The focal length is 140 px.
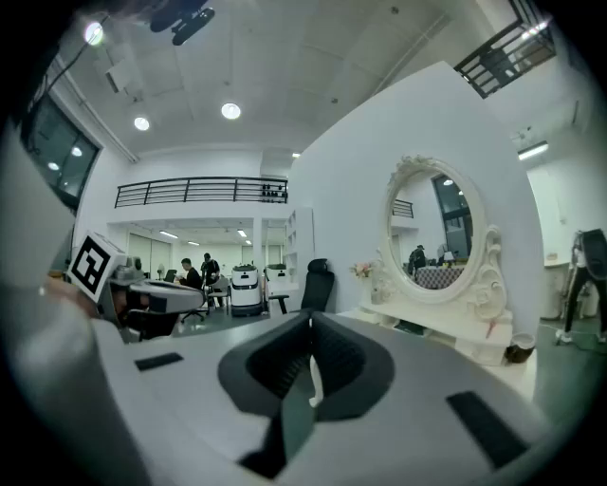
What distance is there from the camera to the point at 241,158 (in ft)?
13.25

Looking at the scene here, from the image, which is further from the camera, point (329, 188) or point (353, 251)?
point (329, 188)

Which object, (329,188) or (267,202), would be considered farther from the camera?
(267,202)

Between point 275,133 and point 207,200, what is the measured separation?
3.06 metres

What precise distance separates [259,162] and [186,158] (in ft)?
8.37

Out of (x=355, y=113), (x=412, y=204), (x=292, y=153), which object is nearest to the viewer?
(x=412, y=204)

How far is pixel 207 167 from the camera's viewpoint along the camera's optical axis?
145.29 inches

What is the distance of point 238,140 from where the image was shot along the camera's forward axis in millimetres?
3867

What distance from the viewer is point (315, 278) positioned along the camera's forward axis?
162.0 cm

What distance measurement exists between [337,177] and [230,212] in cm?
325.6

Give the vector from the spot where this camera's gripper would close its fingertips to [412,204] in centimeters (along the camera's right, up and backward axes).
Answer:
(56.2, 24.8, -54.5)

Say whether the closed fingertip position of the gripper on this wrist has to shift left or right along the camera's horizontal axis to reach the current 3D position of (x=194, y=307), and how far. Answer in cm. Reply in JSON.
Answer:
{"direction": "left", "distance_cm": 14.9}

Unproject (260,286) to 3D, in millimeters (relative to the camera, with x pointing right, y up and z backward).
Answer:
(-1113, -1061, -3197)

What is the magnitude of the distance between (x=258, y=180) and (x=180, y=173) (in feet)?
8.73

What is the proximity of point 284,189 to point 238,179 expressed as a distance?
138.6 centimetres

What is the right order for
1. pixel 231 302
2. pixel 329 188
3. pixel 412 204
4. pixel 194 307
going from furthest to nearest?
pixel 231 302, pixel 329 188, pixel 412 204, pixel 194 307

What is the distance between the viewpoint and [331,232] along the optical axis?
152.6 cm

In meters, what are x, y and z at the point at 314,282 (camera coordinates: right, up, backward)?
(0.078, -0.473, -1.603)

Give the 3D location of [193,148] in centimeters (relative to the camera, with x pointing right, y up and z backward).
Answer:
(-389.2, 314.8, -358.5)

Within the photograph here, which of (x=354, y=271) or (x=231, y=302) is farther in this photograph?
(x=231, y=302)

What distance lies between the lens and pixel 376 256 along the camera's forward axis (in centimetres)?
89.6

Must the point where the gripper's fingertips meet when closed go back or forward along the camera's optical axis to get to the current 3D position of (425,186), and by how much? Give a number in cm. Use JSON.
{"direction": "forward", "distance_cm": 46.0}

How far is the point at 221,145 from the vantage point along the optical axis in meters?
3.79

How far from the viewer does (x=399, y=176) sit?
65.2cm

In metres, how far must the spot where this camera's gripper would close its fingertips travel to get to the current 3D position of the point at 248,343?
0.06

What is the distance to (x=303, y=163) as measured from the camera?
2654mm

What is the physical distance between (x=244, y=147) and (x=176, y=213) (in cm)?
295.2
